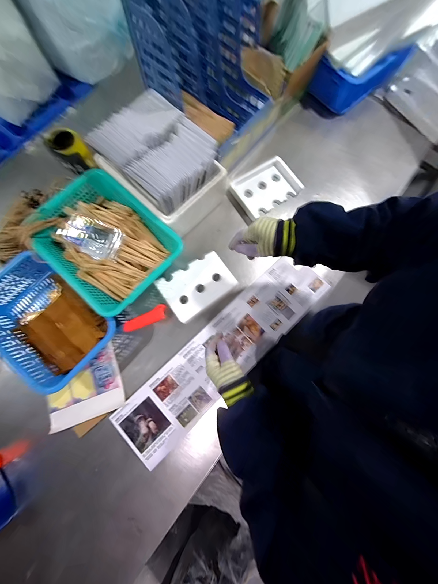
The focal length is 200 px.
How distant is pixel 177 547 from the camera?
0.71 metres

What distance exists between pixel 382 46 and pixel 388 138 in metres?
0.26

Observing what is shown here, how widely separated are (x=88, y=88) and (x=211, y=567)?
2738 millimetres

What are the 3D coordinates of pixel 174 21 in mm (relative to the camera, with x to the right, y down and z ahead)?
(-97, -591, 439)

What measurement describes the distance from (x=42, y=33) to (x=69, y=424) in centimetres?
208.8

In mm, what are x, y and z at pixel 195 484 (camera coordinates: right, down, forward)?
(-62, 503, 526)

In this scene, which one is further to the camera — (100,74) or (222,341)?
(100,74)

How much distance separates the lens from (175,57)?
0.50 metres

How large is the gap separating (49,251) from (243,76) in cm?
72.3

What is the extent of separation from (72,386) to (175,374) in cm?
28.4

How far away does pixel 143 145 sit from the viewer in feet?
1.60

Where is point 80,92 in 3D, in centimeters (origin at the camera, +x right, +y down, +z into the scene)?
(-100.9, -145.3, 146.7)

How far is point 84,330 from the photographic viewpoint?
1.761 ft

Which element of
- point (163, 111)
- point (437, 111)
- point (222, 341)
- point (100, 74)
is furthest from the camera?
point (100, 74)

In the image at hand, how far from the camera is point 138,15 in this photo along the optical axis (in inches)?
15.59

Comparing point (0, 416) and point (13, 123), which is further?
point (13, 123)

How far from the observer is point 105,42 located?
118.9cm

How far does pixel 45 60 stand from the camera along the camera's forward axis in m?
1.26

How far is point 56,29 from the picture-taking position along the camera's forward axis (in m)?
1.17

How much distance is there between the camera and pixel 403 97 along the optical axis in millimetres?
706

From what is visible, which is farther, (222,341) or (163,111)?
(163,111)

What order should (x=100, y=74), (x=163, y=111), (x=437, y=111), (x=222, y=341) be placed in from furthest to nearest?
(x=100, y=74), (x=437, y=111), (x=163, y=111), (x=222, y=341)

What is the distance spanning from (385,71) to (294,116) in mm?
315
